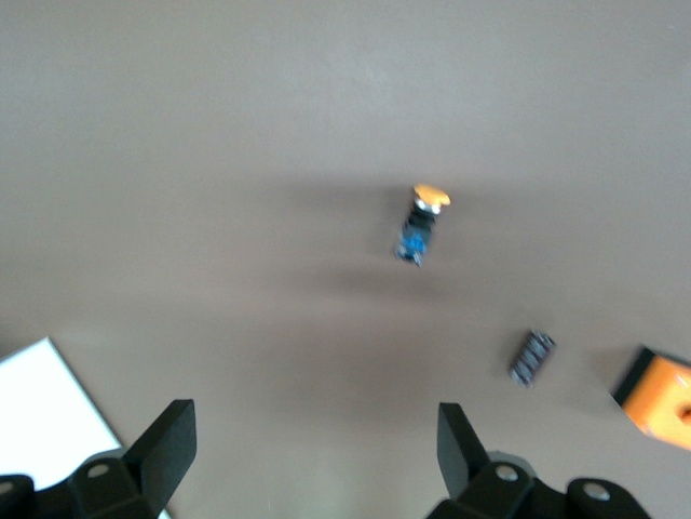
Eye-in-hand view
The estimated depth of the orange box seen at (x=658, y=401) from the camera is 17.5 inches.
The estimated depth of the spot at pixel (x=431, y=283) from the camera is 19.5 inches.
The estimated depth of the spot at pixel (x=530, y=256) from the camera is 18.6 inches.
